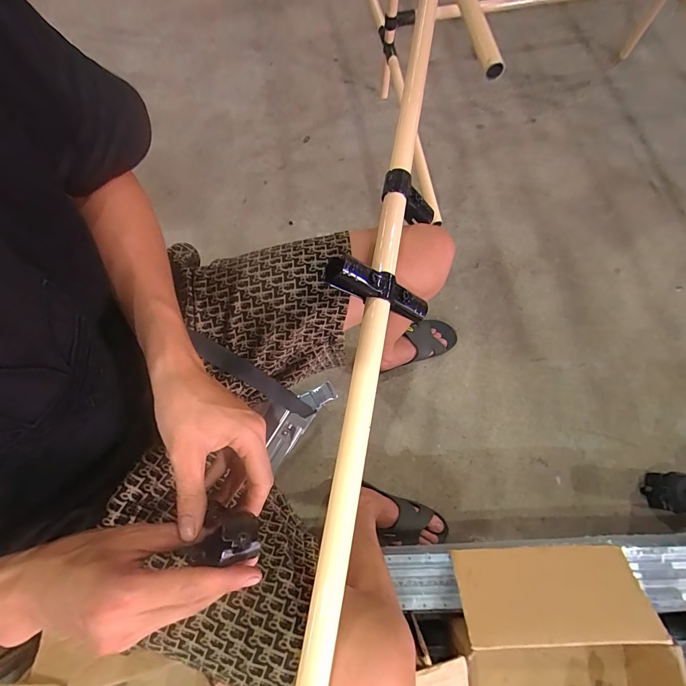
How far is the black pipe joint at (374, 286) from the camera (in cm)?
40.6
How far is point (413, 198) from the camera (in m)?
0.42
